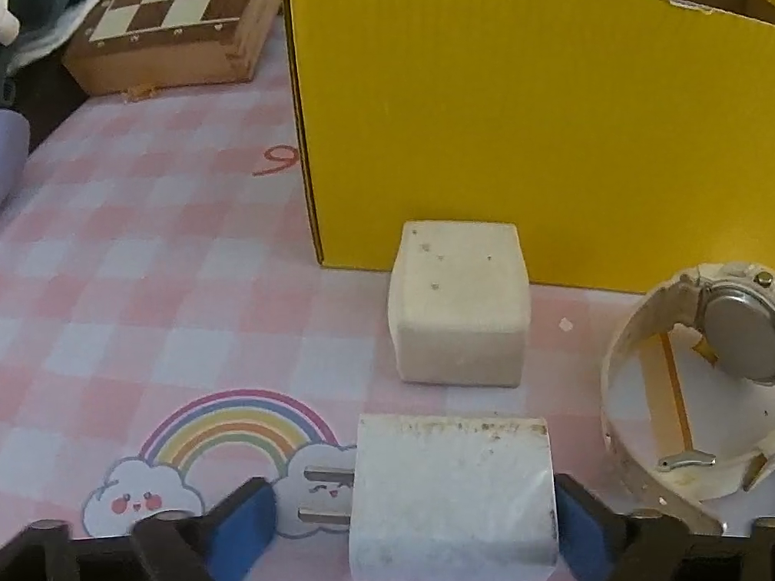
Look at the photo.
- If the white plug charger slides left in the image, does the sideways gap between it and the white wristwatch get smaller?
- No.
- To put the white wristwatch dead centre, is aiming the camera a bit more to the left the correct fix?
- No.
